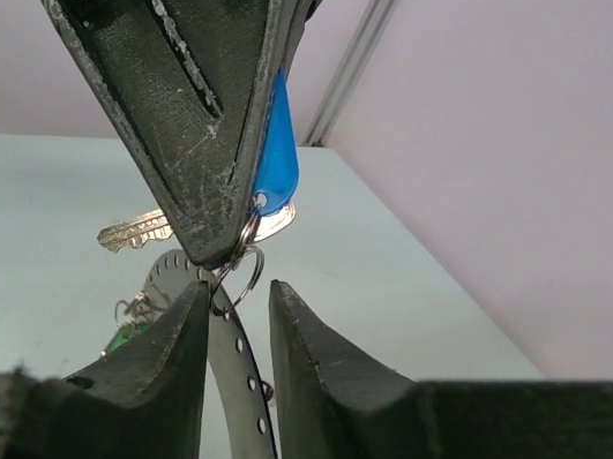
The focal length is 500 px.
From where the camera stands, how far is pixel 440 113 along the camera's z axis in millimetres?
781

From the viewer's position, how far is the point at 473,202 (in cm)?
74.8

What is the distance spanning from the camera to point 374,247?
29.29 inches

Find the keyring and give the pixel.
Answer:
[247,390]

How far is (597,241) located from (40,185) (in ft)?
2.154

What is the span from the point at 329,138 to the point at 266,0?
2.774ft

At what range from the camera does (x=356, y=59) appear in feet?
2.876

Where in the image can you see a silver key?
(133, 231)

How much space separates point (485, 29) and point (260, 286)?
47.7 cm

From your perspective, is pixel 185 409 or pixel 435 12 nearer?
pixel 185 409

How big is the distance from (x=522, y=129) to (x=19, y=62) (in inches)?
26.01

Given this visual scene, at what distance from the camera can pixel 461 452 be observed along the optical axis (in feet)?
0.112

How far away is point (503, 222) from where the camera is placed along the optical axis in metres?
0.717

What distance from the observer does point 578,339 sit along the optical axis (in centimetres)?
65.3

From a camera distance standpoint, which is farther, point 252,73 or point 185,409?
point 252,73

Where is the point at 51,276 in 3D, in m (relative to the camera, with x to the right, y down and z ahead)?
(-0.246, 0.045, 0.450)

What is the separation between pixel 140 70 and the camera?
0.390 feet

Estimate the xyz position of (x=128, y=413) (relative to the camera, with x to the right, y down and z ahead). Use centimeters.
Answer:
(-1.8, 1.9, 4.8)

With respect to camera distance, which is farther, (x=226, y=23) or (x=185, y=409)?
(x=226, y=23)

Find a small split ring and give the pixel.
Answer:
(247,273)
